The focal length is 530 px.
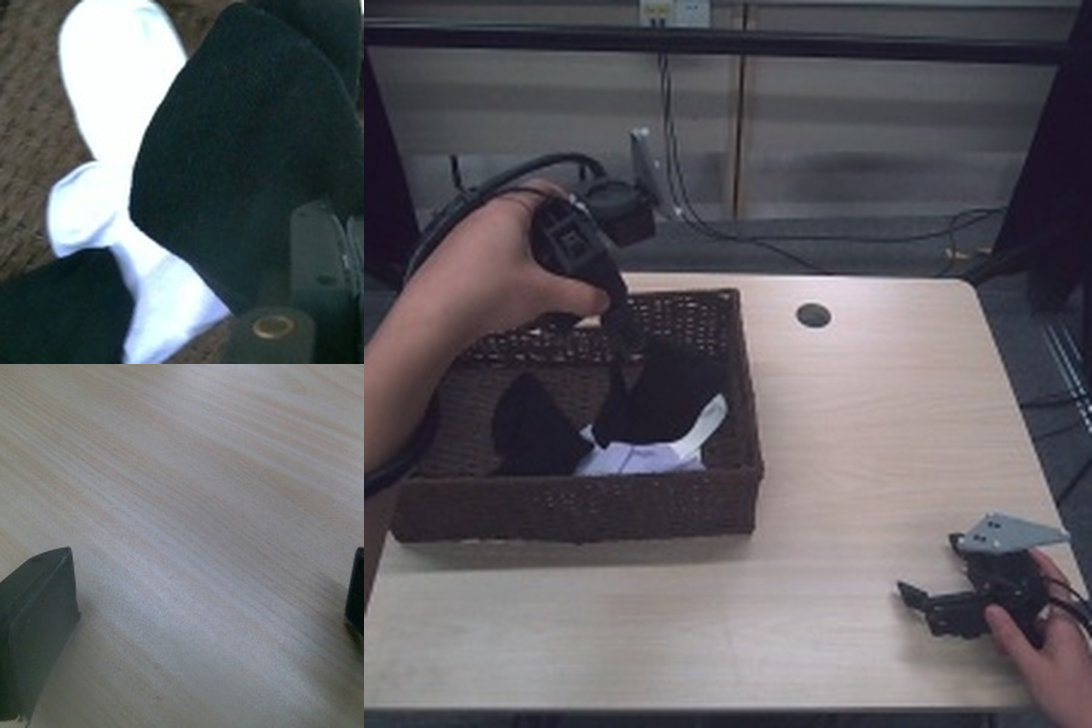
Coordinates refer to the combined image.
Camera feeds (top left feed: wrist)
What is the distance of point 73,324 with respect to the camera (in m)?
0.332

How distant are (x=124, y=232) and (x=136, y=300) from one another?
0.153 ft

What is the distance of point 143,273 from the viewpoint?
0.357 metres

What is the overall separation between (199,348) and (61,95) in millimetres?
196

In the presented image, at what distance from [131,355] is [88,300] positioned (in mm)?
53

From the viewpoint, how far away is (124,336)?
1.156ft

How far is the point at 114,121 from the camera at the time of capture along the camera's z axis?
0.364 meters

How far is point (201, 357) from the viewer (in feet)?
1.199

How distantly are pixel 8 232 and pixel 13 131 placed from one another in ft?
0.222

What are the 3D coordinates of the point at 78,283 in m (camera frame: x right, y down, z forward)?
(-0.062, 0.063, 0.337)

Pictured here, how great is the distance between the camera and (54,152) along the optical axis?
37.7 cm

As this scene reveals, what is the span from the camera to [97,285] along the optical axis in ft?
1.117

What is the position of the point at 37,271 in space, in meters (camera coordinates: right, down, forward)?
(-0.086, 0.055, 0.340)

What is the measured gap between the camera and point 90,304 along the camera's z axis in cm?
33.6

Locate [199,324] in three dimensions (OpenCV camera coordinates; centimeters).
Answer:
(1.2, 9.5, 34.8)

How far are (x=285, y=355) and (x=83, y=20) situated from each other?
0.335 metres

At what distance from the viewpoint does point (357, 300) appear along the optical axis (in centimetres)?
8.0

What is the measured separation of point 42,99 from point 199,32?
0.375 ft
